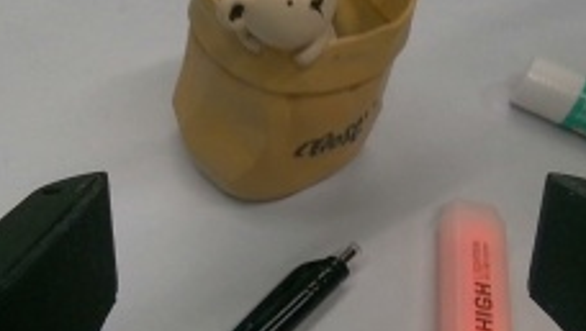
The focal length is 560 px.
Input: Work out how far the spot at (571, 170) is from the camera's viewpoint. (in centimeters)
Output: 26.2 cm.
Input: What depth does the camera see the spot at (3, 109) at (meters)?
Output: 0.237 m.
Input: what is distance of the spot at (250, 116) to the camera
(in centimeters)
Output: 19.0 cm.
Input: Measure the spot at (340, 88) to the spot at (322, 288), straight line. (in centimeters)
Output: 7.0 cm.
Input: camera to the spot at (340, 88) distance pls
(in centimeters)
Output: 18.6 cm.
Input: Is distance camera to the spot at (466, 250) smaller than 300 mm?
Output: Yes.
